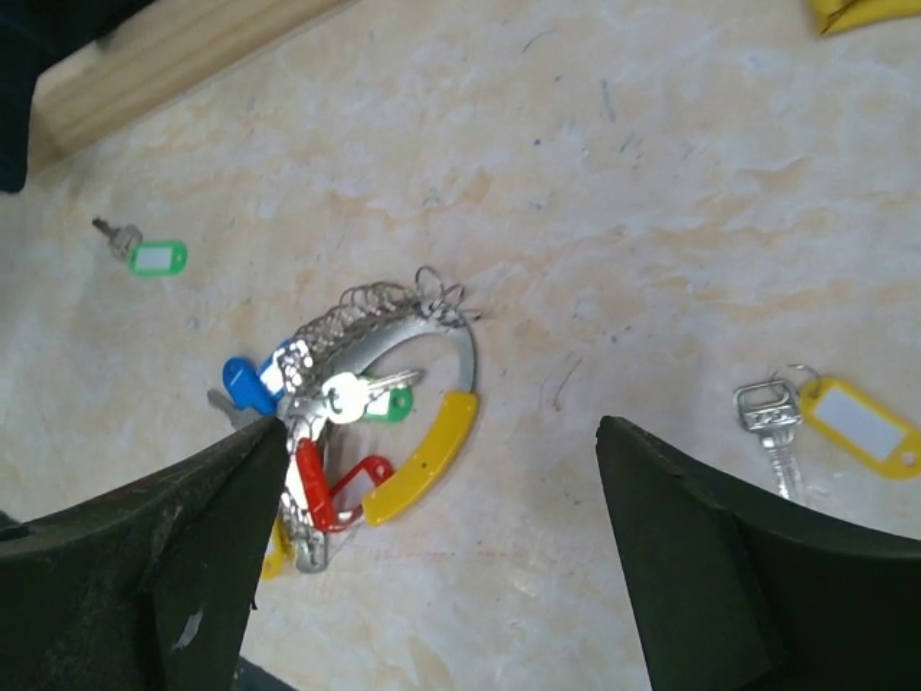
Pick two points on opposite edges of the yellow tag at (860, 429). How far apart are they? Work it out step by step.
Real span ≈ 2.2 cm
Opposite edges: (847, 450), (878, 403)
Span in pixels = √((878 − 847)² + (450 − 403)²) = 56 px
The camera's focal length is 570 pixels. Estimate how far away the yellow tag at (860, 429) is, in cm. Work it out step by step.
Distance = focal length × real span / span in pixels = 570 × 2.2 / 56 = 22.4 cm
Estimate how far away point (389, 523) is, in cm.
28.4
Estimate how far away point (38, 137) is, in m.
0.388
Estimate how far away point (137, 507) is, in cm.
8.4
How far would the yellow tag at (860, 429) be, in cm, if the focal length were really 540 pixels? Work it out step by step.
Distance = focal length × real span / span in pixels = 540 × 2.2 / 56 = 21.2 cm
